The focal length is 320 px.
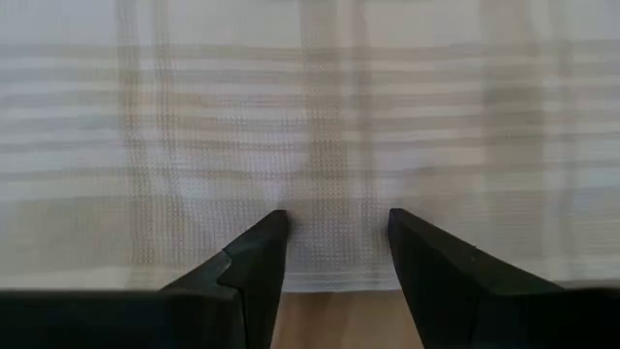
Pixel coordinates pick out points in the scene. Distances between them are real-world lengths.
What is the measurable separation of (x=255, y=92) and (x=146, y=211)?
2.20 inches

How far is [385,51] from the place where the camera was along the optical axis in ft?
0.365

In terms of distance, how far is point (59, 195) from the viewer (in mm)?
107

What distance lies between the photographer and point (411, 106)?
0.112m

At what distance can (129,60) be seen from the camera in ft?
0.353

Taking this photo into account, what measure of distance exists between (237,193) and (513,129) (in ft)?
0.334

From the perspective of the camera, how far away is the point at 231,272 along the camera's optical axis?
0.206 feet

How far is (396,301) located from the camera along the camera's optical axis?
11.3 cm

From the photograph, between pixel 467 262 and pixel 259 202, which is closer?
pixel 467 262

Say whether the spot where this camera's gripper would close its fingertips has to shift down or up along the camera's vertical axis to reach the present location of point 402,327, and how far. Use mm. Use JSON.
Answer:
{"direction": "down", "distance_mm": 36}

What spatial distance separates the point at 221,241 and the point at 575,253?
129 mm

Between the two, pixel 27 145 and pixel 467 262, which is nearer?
pixel 467 262

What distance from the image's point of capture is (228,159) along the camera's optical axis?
10.9 centimetres

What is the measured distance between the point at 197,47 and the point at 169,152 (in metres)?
0.038

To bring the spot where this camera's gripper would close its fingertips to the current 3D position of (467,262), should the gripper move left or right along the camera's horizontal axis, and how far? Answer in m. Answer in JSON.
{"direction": "right", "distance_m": 0.024}

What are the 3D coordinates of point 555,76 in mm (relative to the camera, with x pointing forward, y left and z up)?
(114, -90, 36)

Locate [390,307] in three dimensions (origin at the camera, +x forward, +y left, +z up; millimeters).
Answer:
(113, -29, -48)

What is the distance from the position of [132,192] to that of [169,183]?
0.013m

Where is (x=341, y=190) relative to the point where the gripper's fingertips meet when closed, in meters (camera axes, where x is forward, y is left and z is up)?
(0.002, -0.001, 0.013)

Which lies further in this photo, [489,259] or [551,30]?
[551,30]

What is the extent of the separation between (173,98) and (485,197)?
116 mm

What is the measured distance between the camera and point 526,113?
0.372 ft

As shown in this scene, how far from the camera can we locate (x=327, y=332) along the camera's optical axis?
11.2cm

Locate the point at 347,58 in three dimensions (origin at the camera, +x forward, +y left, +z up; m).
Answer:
(0.111, -0.013, 0.041)

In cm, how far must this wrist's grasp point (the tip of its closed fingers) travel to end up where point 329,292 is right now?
2.3
